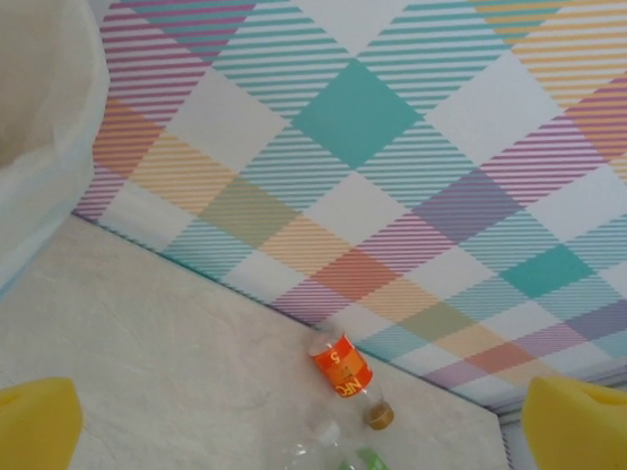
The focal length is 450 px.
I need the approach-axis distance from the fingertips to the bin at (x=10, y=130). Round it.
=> Along where the gripper points, the separation between its tips and the bin at (x=10, y=130) is 23 centimeters.
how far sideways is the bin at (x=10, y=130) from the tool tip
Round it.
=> Relative to the jaws, the side-to-side position of the bin at (x=10, y=130) is 20 centimeters left.
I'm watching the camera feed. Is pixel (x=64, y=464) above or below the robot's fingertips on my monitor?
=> In the photo, pixel (x=64, y=464) is below the robot's fingertips.
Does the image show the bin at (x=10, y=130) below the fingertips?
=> No.
